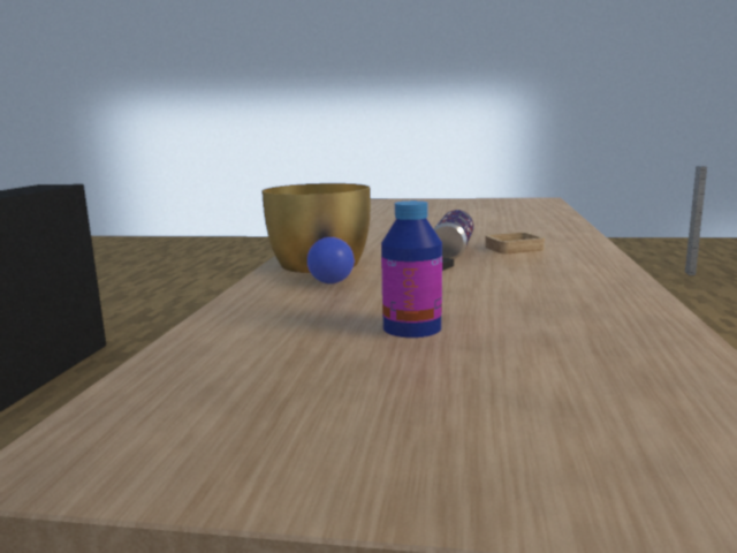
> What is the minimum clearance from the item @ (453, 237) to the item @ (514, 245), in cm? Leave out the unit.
2.1
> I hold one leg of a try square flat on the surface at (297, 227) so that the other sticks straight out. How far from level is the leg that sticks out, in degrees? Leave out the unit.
6
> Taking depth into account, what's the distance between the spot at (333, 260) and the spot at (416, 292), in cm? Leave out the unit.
19.4
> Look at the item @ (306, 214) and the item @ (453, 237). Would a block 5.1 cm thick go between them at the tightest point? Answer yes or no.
Yes.
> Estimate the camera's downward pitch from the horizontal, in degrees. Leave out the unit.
14
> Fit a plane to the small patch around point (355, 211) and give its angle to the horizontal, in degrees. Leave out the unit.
88
